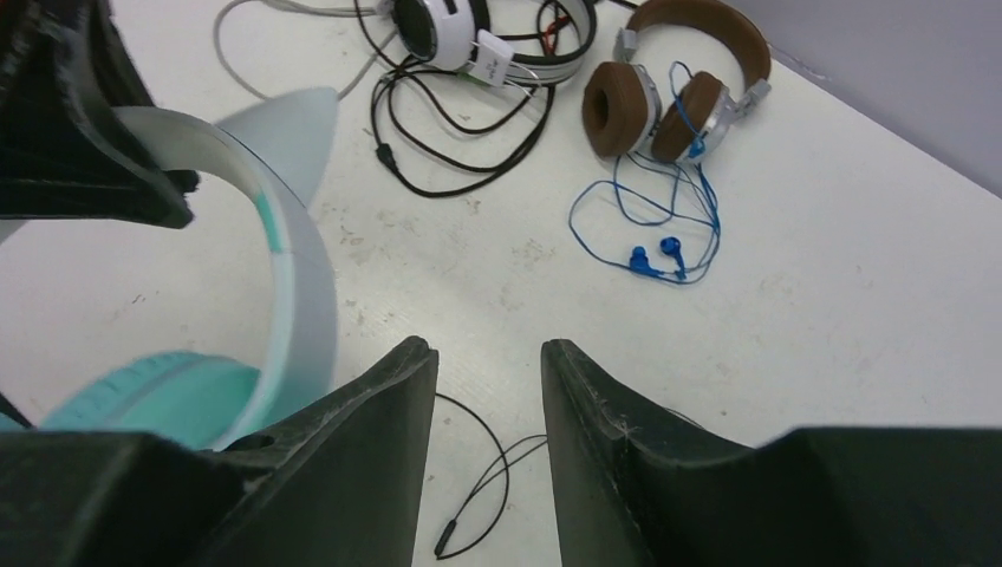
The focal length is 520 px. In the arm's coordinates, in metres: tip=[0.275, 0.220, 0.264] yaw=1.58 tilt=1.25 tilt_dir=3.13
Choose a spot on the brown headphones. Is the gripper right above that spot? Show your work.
Brown headphones: pixel (620, 106)
Going straight down, the gripper lands at: (473, 431)
Gap right in the picture ≈ 0.119 m
Gap up in the picture ≈ 0.257 m
Picture right, in the arm's axes = (cos(yaw), sin(yaw)) = (cos(1.58), sin(1.58)) = (-0.009, 1.000)
Picture up, in the arm's axes = (-sin(yaw), cos(yaw)) = (-1.000, -0.009)
Move = gap right × picture right + gap up × picture up = 0.119 × (-0.009, 1.000) + 0.257 × (-1.000, -0.009) = (-0.258, 0.117) m
New position = tip + move = (0.275, 0.220) + (-0.258, 0.117) = (0.017, 0.337) m
Length of the move = √((-0.258)² + 0.117²) = 0.283 m
Lined up (within 0.02 m)? 0.283 ≥ 0.02, so no
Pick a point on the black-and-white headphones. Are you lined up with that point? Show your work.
Black-and-white headphones: pixel (443, 26)
Going straight down, the gripper lands at: (473, 431)
Gap right in the picture ≈ -0.031 m
Gap up in the picture ≈ 0.322 m
Picture right, in the arm's axes = (cos(yaw), sin(yaw)) = (cos(1.58), sin(1.58)) = (-0.009, 1.000)
Picture up, in the arm's axes = (-sin(yaw), cos(yaw)) = (-1.000, -0.009)
Move = gap right × picture right + gap up × picture up = -0.031 × (-0.009, 1.000) + 0.322 × (-1.000, -0.009) = (-0.322, -0.034) m
New position = tip + move = (0.275, 0.220) + (-0.322, -0.034) = (-0.047, 0.186) m
Length of the move = √((-0.322)² + (-0.034)²) = 0.324 m
Lined up (within 0.02 m)? 0.324 ≥ 0.02, so no
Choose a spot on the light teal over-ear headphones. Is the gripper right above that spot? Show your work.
Light teal over-ear headphones: pixel (193, 396)
Going straight down, the gripper lands at: (473, 431)
Gap right in the picture ≈ -0.076 m
Gap up in the picture ≈ -0.016 m, ignoring height (the point only appears above the landing spot because of the viewpoint)
Picture right, in the arm's axes = (cos(yaw), sin(yaw)) = (cos(1.58), sin(1.58)) = (-0.009, 1.000)
Picture up, in the arm's axes = (-sin(yaw), cos(yaw)) = (-1.000, -0.009)
Move = gap right × picture right + gap up × picture up = -0.076 × (-0.009, 1.000) + (-0.016) × (-1.000, -0.009) = (0.017, -0.076) m
New position = tip + move = (0.275, 0.220) + (0.017, -0.076) = (0.292, 0.144) m
Length of the move = √(0.017² + (-0.076)²) = 0.078 m
Lined up (within 0.02 m)? 0.078 ≥ 0.02, so no
